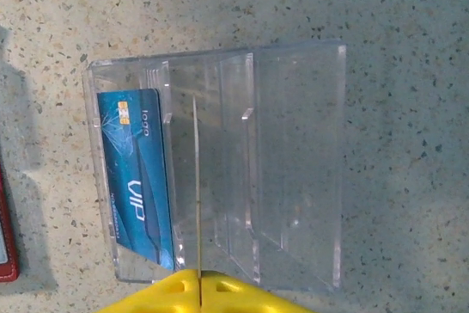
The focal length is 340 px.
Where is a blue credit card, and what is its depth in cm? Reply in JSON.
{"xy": [129, 112], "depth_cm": 15.1}
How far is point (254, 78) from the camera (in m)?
0.18
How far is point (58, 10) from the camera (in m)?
0.18
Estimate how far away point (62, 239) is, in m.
0.21
